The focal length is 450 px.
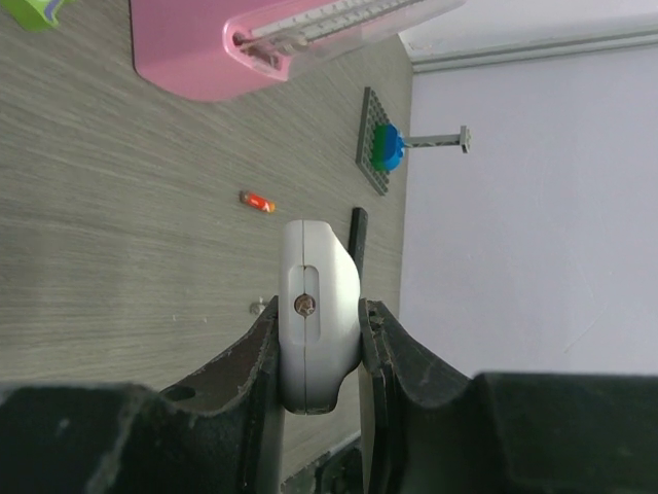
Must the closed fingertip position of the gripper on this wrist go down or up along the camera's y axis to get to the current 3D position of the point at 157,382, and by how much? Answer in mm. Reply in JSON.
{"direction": "down", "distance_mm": 74}

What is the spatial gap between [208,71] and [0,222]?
0.15 m

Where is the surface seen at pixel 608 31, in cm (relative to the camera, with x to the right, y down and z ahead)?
(52.7, -40.7, 82.0)

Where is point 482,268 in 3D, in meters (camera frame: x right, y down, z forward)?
(0.304, 0.042, 0.872)

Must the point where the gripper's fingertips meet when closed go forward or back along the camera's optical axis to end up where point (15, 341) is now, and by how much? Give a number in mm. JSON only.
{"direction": "forward", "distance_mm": 72}

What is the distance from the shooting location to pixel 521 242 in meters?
0.85

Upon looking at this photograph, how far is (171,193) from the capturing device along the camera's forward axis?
31.5 cm

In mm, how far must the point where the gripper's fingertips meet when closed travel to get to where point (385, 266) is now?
650

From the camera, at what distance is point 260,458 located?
0.07m

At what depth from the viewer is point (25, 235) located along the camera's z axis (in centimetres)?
22.4

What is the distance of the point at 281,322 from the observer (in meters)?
0.11

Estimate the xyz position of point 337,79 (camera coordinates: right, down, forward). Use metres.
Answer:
(0.012, -0.217, 0.578)

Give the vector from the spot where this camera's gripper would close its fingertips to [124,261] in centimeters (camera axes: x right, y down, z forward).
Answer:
(-12.8, -0.9, 13.1)

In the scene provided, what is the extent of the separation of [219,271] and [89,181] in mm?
133

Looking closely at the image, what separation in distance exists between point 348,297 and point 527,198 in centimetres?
84.4

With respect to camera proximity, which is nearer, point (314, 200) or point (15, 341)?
point (15, 341)

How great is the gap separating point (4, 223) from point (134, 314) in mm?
96

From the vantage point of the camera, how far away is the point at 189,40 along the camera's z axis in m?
0.27

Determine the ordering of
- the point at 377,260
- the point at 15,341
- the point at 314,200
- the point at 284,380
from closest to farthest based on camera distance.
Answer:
the point at 284,380 → the point at 15,341 → the point at 314,200 → the point at 377,260

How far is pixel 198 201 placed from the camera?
34.2cm

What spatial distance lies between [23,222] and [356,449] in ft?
1.77

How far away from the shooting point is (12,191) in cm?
21.8

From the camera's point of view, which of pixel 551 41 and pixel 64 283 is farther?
pixel 551 41

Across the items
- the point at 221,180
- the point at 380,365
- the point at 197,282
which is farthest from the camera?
the point at 221,180

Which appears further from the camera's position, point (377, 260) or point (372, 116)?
point (377, 260)

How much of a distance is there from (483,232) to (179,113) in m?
0.70

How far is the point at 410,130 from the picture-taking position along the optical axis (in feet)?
3.18
